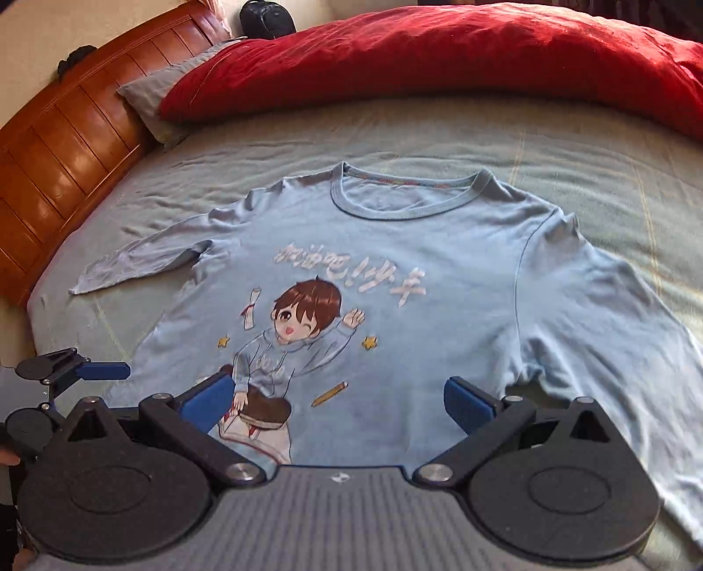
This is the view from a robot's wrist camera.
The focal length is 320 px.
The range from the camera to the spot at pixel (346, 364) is 23.9 cm.
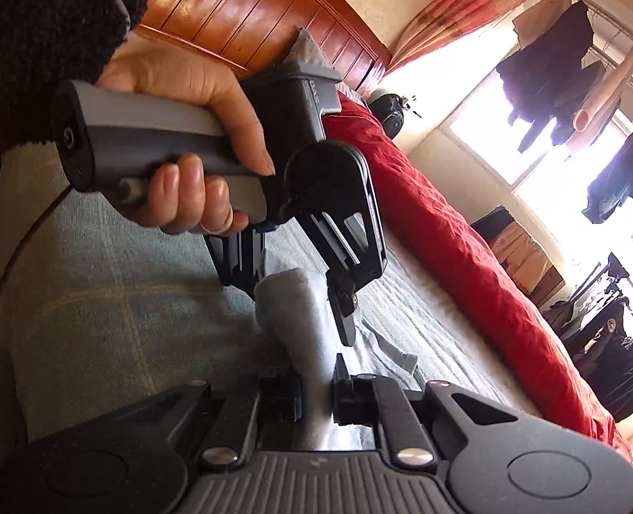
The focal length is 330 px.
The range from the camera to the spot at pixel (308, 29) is 112.0 cm.
